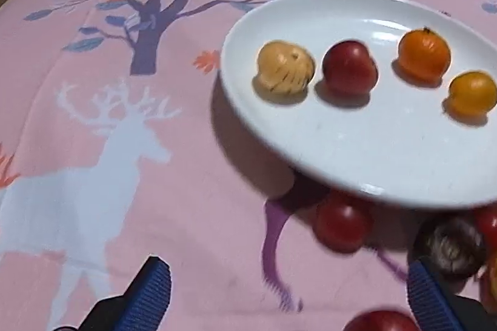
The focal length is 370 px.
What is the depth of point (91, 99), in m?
0.260
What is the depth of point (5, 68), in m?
0.281
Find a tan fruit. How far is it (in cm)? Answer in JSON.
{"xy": [285, 65], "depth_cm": 24.3}
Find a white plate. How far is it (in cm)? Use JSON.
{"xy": [385, 167], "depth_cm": 23.1}
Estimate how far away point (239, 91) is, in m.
0.236
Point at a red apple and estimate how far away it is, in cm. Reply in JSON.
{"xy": [349, 67], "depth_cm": 24.1}
